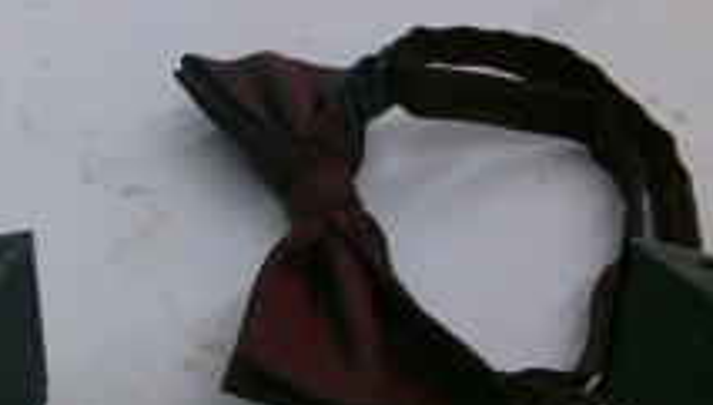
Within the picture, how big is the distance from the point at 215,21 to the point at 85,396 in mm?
142

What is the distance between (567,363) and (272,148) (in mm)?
86

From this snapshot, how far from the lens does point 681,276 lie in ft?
0.299

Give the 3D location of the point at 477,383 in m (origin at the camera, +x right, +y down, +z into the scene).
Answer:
(0.023, 0.036, 0.145)

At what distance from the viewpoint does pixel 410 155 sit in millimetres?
213

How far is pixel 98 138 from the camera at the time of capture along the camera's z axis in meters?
0.205

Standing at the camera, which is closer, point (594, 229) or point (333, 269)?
point (333, 269)

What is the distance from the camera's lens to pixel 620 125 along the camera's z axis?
0.209 metres

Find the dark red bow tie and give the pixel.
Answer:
(329, 259)

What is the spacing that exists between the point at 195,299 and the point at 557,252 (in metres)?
0.093

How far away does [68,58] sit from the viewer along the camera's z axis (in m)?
0.228

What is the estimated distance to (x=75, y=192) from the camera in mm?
191

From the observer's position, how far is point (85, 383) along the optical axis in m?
0.154

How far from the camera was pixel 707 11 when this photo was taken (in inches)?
10.84

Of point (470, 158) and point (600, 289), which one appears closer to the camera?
point (600, 289)

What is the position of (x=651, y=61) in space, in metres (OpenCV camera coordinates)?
(0.094, -0.045, 0.253)

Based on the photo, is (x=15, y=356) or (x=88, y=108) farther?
(x=88, y=108)

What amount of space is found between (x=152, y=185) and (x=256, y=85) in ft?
0.130
